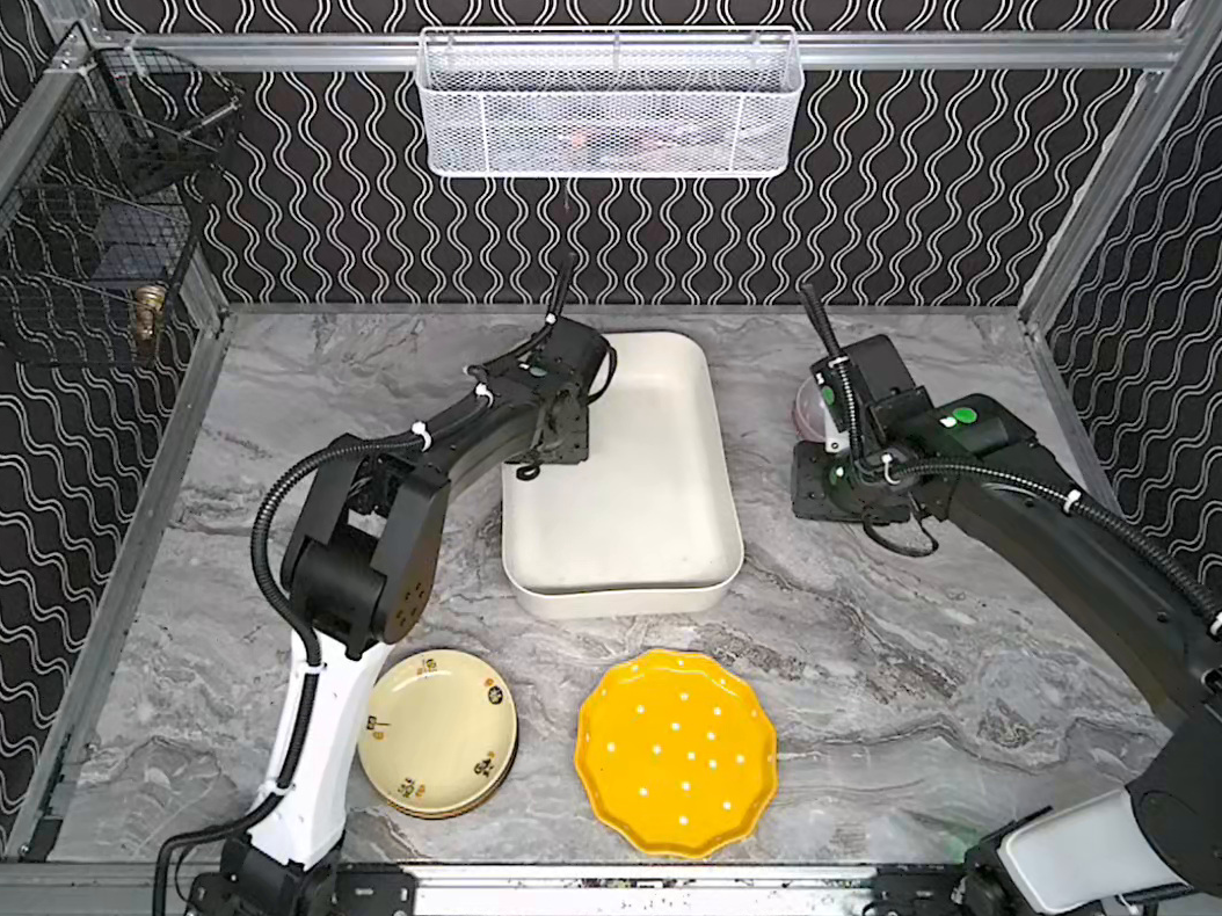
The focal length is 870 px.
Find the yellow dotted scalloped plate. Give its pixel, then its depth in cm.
(684, 724), 85.9 cm
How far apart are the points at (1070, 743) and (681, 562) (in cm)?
42.1
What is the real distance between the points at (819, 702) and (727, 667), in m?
0.098
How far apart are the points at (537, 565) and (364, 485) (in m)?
0.386
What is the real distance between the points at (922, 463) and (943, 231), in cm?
69.4
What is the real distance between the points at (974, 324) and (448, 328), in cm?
74.0
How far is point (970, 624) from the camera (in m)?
0.935
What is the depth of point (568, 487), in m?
1.048
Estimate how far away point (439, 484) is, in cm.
59.0
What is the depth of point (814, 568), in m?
0.978
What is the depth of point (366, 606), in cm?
58.5
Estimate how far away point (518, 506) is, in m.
1.015
